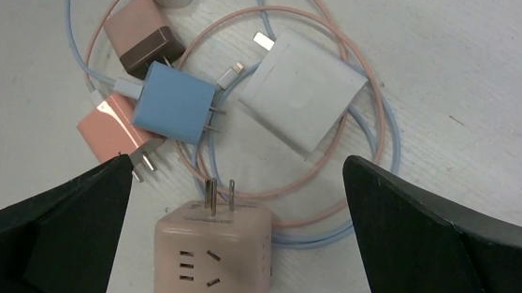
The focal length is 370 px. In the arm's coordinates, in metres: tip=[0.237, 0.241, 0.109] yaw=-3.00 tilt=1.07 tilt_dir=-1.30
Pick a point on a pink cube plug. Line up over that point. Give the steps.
Pink cube plug: pixel (210, 271)
Spot straight below the gripper: (272, 173)
Offset right in the image ≈ -0.023 m
Offset up in the image ≈ -0.050 m
Image right, in the arm's axes = (cos(yaw), sin(yaw)) = (cos(-3.00), sin(-3.00)) = (-0.990, -0.141)
Image up, in the arm's axes = (-sin(yaw), cos(yaw)) = (0.141, -0.990)
Move = offset right × image right + offset up × image up = -0.023 × (-0.990, -0.141) + (-0.050) × (0.141, -0.990) = (0.016, 0.053) m
Target = tip + move = (0.237, 0.241) + (0.016, 0.053) = (0.253, 0.294) m
Length of the move = √(0.016² + 0.053²) = 0.055 m
Already lined up (within 0.02 m)? 0.055 ≥ 0.02, so no
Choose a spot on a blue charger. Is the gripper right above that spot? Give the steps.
Blue charger: pixel (177, 101)
Spot straight below the gripper: (272, 173)
Offset right in the image ≈ -0.052 m
Offset up in the image ≈ 0.042 m
Image right, in the arm's axes = (cos(yaw), sin(yaw)) = (cos(-3.00), sin(-3.00)) = (-0.990, -0.141)
Image up, in the arm's axes = (-sin(yaw), cos(yaw)) = (0.141, -0.990)
Move = offset right × image right + offset up × image up = -0.052 × (-0.990, -0.141) + 0.042 × (0.141, -0.990) = (0.057, -0.034) m
Target = tip + move = (0.237, 0.241) + (0.057, -0.034) = (0.294, 0.207) m
Length of the move = √(0.057² + (-0.034)²) = 0.066 m
Lined up (within 0.02 m)? 0.066 ≥ 0.02, so no
